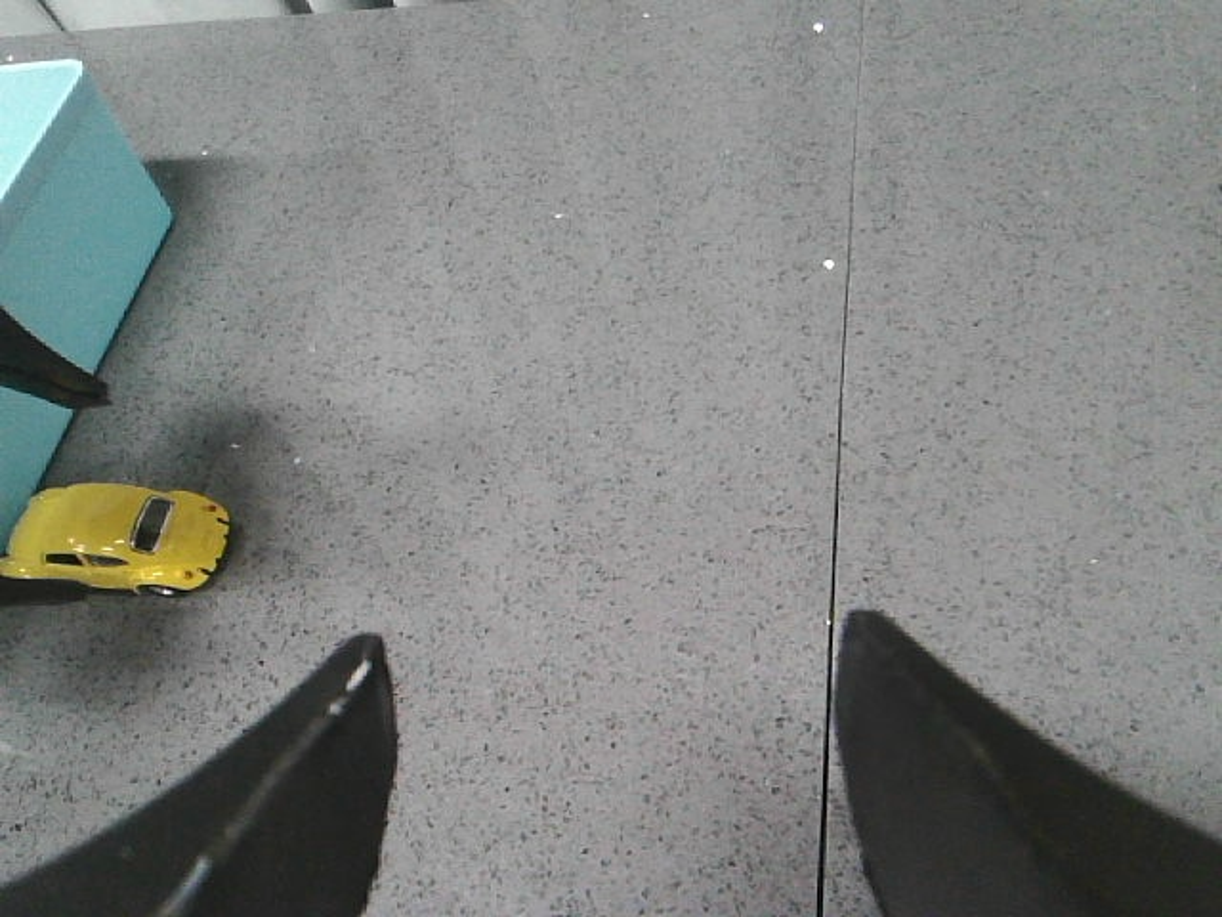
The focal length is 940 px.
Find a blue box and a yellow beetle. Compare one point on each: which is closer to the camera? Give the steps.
Blue box: at (83, 209), depth ≈ 48.8 cm
Yellow beetle: at (104, 535), depth ≈ 40.6 cm
Comparison: 40.6 < 48.8
Closer: yellow beetle
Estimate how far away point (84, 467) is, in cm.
47.9
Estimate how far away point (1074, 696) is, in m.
0.34
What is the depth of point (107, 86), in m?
0.66
